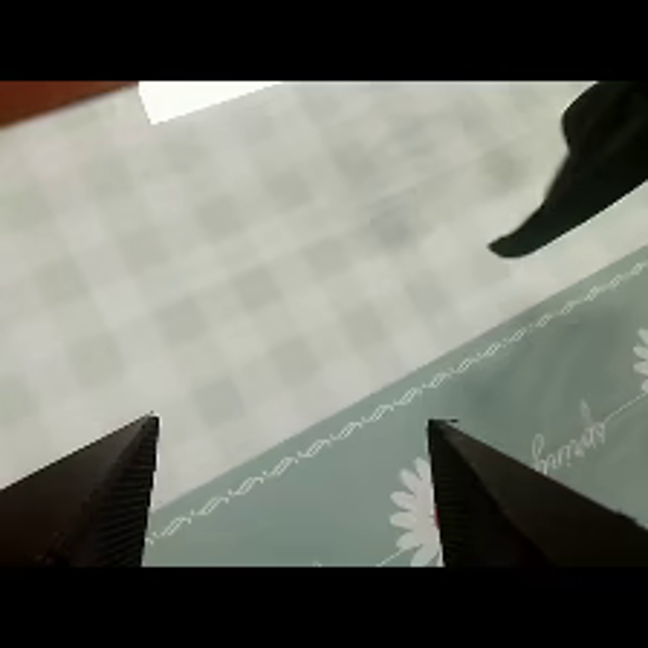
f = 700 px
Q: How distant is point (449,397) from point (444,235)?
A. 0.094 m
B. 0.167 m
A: B
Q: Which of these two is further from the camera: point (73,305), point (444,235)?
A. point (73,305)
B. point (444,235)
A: B
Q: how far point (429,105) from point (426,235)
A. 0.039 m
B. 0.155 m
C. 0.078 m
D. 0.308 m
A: B
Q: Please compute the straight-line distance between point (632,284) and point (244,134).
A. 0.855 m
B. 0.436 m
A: B
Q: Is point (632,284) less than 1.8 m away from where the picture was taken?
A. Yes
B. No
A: A
